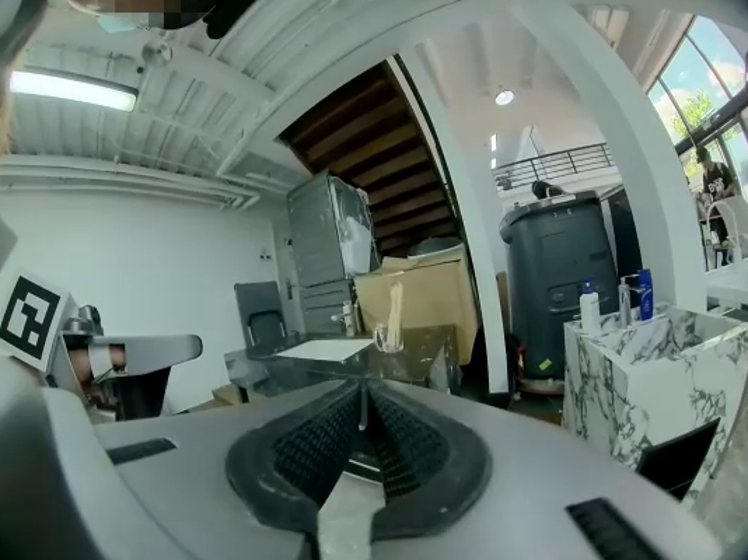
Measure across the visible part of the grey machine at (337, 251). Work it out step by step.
Real size ≈ 64.3 cm
Endpoints: (295, 257), (374, 246)
Size in the image = sqrt((374 - 295)^2 + (257 - 246)^2) = 80 px
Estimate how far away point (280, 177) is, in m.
2.63
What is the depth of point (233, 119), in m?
1.63
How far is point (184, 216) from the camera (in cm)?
216.1
